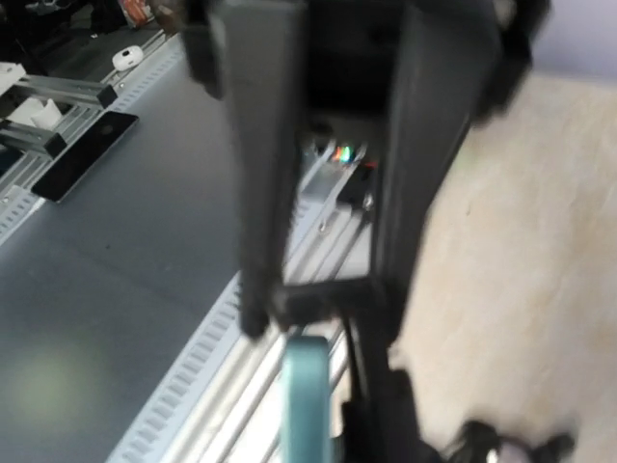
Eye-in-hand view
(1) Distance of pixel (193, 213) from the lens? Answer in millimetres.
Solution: 489
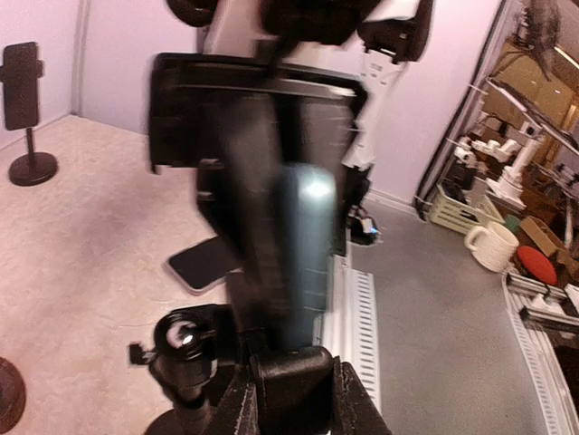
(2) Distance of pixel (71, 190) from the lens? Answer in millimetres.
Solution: 483
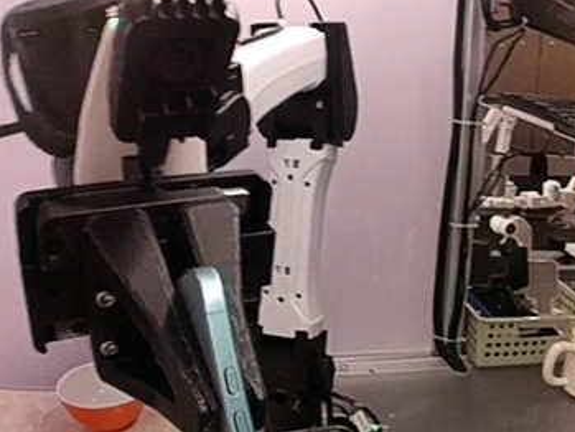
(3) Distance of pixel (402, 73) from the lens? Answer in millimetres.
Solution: 765
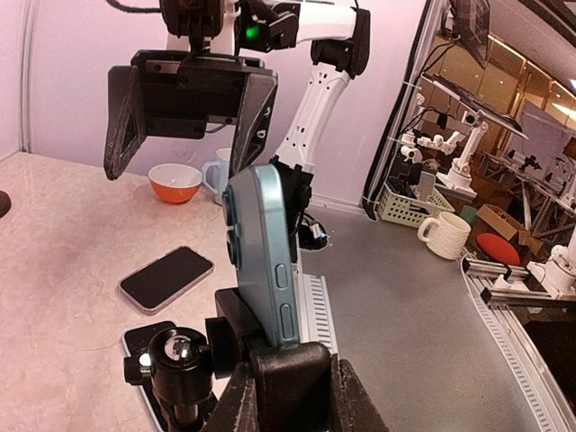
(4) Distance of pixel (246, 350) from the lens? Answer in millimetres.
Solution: 90
